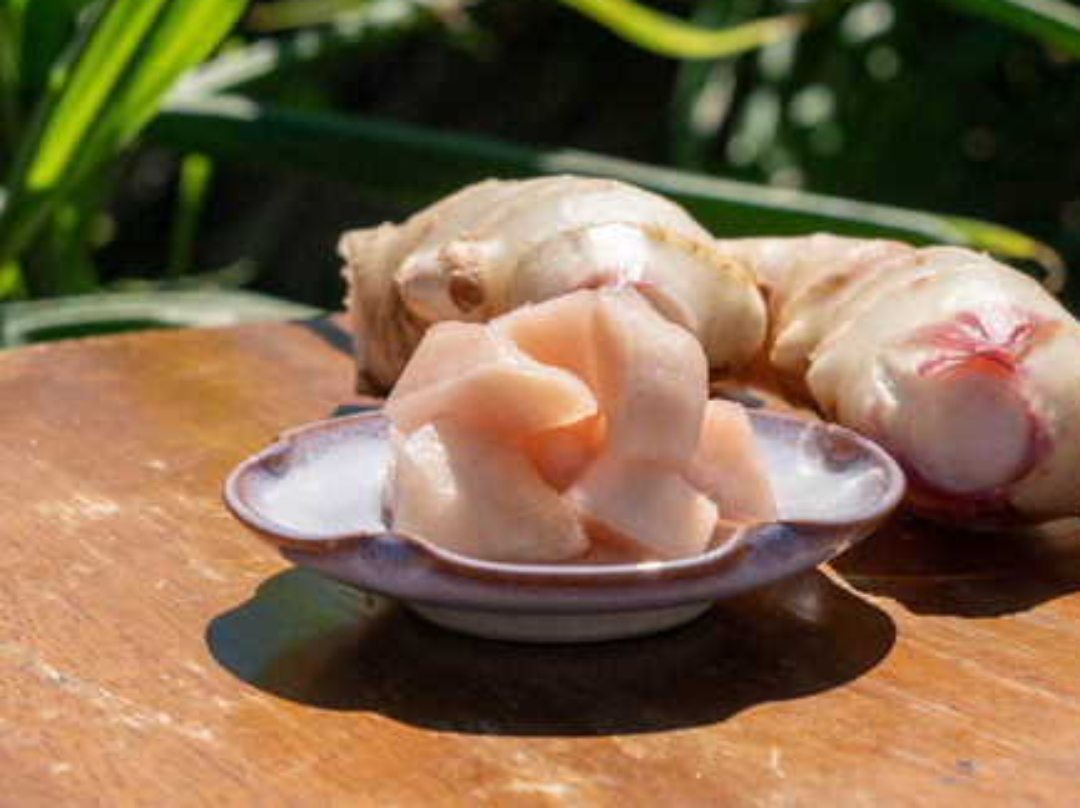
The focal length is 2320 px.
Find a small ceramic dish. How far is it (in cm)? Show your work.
Position in the image: (576, 595)
Endpoints: (232, 510), (864, 535)
Apparent size = sqrt((864 - 232)**2 + (535 - 510)**2) = 632 px
Real size ~ 7.9 cm
Distance from the camera = focal length * real size / apparent size = 2320 * 7.9 / 632 = 29.0 cm
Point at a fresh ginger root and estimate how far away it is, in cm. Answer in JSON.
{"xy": [832, 341], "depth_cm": 35.0}
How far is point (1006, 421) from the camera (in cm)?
32.3
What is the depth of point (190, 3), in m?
0.47
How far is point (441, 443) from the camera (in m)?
0.29
